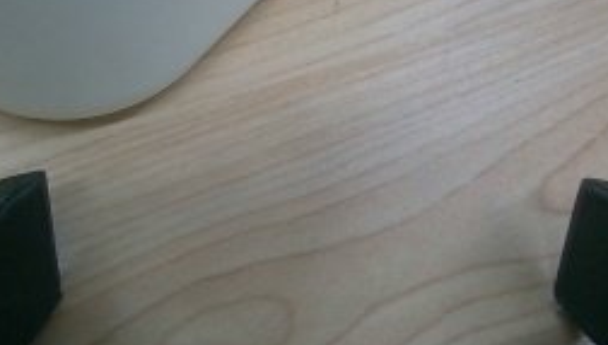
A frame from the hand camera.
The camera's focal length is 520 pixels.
### In terms of distance from the camera, by what margin does the spot at pixel 452,242 exceed the spot at pixel 22,249?
3.0 cm

### I need the depth offset of the spot at pixel 25,124 relative to the spot at pixel 37,223, please.
2.8 cm

### So how far away from us is the spot at pixel 121,326 in this picture?
8.9 cm

### From the spot at pixel 121,326, how far is the spot at pixel 107,80?
4.4 cm

### i need the depth for the spot at pixel 319,314
9.4 cm

### Where along the depth axis is the spot at pixel 107,80, counting from the camera?
9.3 cm

